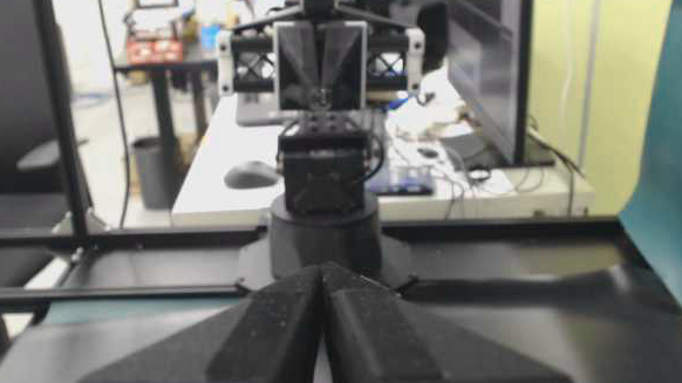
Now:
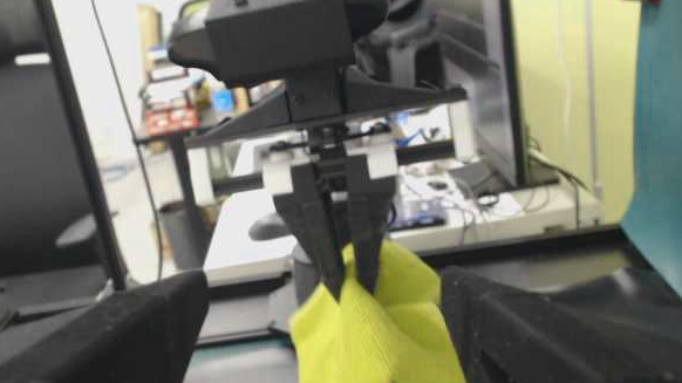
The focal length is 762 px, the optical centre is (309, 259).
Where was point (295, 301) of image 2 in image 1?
[268, 259]
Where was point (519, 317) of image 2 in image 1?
on the gripper
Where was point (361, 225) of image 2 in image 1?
moved
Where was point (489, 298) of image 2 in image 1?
on the gripper
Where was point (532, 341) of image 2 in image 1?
on the gripper
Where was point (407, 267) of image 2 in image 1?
moved
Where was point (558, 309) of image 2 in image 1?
on the gripper
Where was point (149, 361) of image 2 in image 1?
on the gripper
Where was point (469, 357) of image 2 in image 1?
on the gripper
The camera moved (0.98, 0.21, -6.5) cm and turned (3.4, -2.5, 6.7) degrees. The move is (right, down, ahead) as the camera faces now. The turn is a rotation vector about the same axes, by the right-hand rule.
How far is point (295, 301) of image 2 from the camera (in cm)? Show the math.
In image 1: (268, 259)
Lens distortion: small
Without the rotation = (268, 259) rotated by (-3.4, 2.5, -6.7) degrees = (304, 307)
Shift in x = 304 - 295 = 9 px, too small to triangulate
Depth by eye: about 87.0 cm
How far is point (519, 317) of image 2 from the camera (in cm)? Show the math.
In image 1: it moves with the camera, so can't triangulate
Depth by eye: about 11.3 cm
